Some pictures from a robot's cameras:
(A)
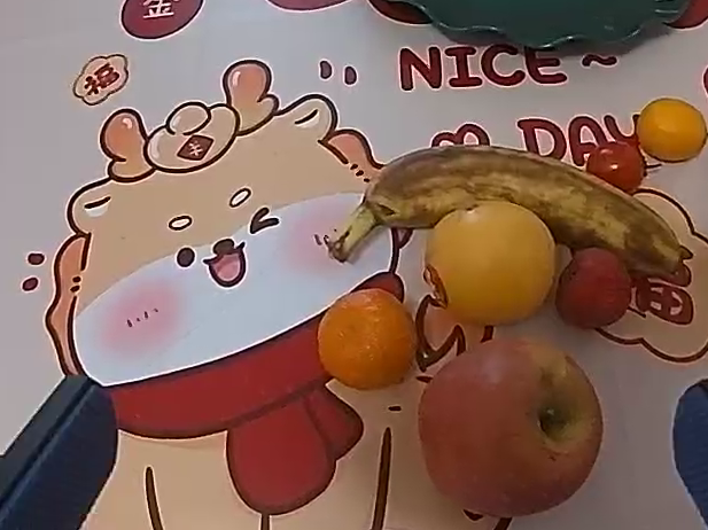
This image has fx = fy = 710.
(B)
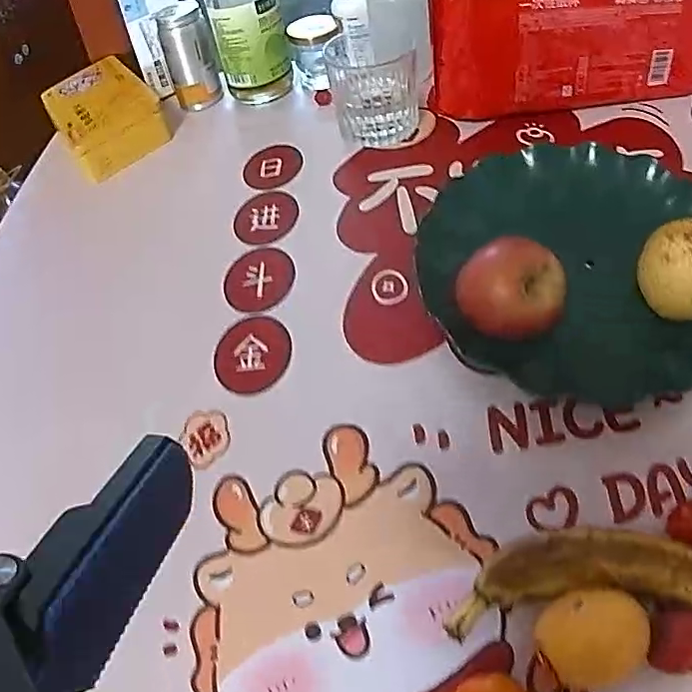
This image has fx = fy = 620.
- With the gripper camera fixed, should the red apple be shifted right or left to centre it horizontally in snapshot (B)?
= left
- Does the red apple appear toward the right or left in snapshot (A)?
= right
